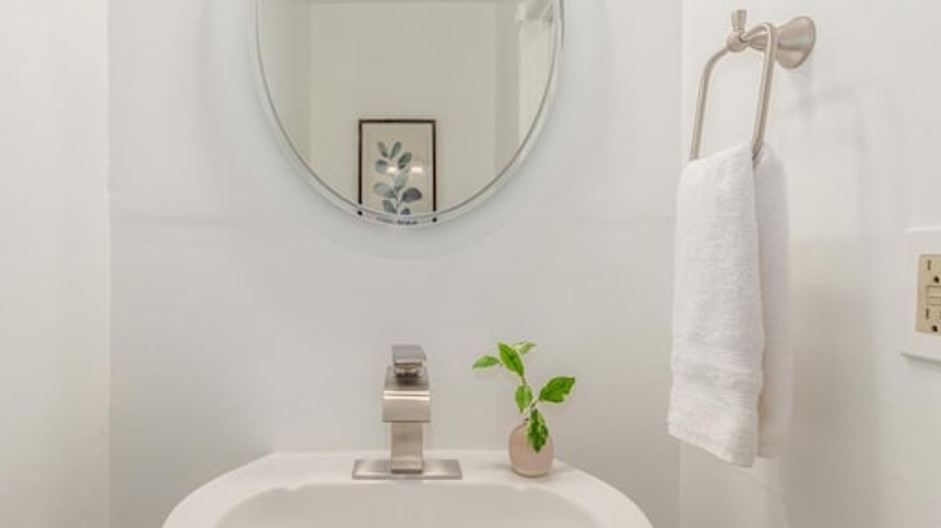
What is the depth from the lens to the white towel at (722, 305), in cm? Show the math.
Edge pixels: (740, 144), (725, 462)
Actual size across the line of sight ~ 34.8 cm
Size in pixels = sqrt((740 - 725)**2 + (462 - 144)**2) = 318 px
Focal length ~ 590 px
Depth = focal length * actual size / size in pixels = 590 * 34.8 / 318 = 64.6 cm
